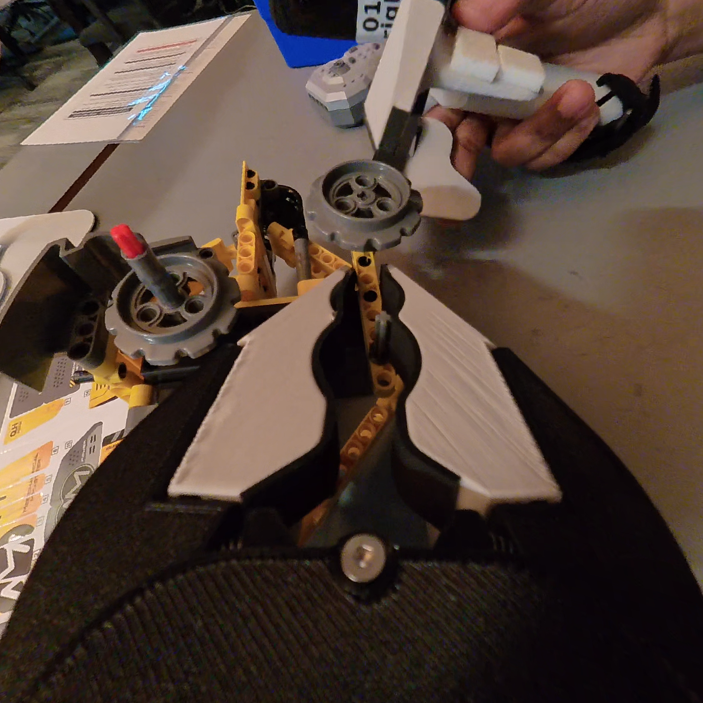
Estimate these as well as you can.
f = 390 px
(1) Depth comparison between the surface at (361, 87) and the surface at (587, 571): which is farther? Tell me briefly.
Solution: The farther one is the surface at (361, 87).
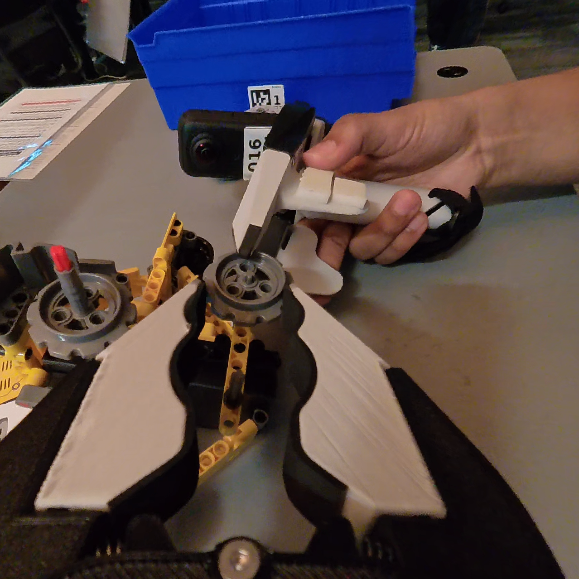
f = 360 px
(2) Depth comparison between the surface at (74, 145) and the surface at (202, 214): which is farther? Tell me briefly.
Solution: The farther one is the surface at (74, 145).
